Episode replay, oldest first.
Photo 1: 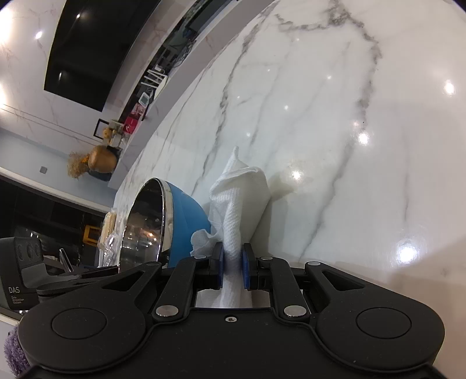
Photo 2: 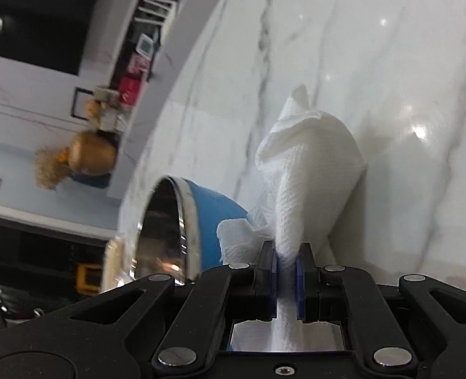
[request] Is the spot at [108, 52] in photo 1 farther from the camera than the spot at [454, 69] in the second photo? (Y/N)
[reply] Y.
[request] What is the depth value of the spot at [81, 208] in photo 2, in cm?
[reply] Roughly 260.7 cm.
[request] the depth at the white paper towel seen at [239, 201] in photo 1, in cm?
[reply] Roughly 13.4 cm.
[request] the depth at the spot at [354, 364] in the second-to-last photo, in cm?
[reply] Roughly 3.2 cm.
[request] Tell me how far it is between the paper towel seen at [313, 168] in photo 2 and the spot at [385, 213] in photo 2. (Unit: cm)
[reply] Roughly 4.9 cm.
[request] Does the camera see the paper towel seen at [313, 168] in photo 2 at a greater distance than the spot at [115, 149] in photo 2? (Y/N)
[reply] N.
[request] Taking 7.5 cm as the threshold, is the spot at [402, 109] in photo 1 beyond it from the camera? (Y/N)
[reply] Y.
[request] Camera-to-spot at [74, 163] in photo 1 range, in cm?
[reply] Roughly 204.5 cm.
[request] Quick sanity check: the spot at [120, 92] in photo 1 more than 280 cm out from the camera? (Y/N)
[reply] N.
